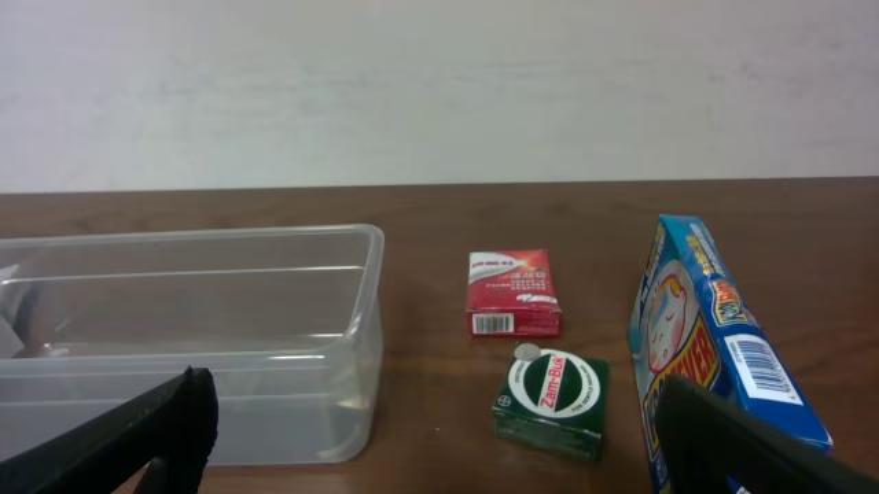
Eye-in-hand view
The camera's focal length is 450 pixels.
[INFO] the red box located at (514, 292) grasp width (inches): 3
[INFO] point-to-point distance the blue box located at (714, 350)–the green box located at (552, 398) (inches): 4
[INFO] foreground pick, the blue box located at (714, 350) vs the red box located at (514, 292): blue box
